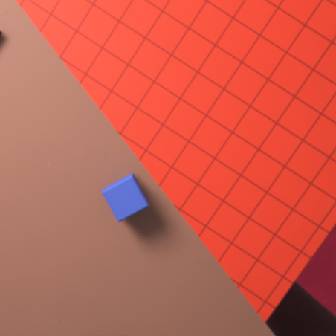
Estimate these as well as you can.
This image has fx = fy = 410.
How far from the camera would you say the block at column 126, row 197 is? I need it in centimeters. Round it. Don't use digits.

thirty-five centimetres

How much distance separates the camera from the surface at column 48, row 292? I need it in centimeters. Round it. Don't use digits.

thirty-eight centimetres

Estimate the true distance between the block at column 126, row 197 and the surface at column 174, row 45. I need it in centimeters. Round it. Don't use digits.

fifteen centimetres

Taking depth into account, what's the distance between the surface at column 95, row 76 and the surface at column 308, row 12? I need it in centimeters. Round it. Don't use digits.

twenty centimetres

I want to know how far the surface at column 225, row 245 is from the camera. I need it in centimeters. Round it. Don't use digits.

thirty-nine centimetres

